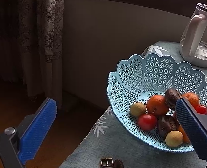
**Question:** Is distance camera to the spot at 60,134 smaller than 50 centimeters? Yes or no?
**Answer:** No

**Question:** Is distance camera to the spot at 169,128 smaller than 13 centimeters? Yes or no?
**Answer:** No

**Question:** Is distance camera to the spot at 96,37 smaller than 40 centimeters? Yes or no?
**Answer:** No

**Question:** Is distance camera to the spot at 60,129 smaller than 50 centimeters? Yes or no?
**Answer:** No

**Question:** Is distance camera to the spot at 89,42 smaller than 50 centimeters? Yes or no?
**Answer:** No

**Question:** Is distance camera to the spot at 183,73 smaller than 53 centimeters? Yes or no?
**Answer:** Yes

